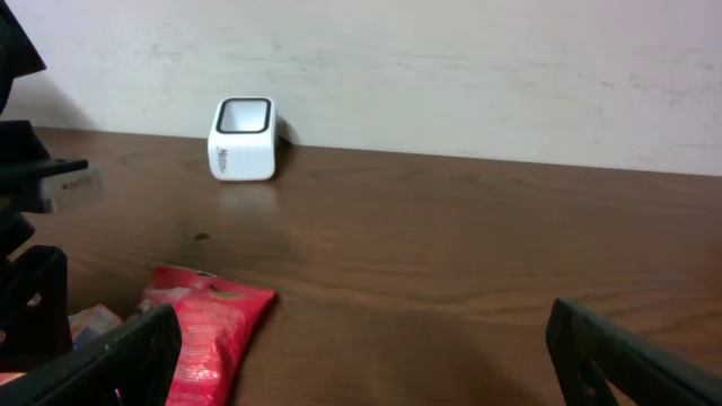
Question: is point <185, 143> closer than 10 inches to the camera
Answer: No

Question: How far from the camera would you say point <558, 323> is? Answer in inches. Round it.
Answer: 4 inches

Question: how far away is point <627, 192> from the camera in this shot
Answer in inches. Round it.
Answer: 20 inches

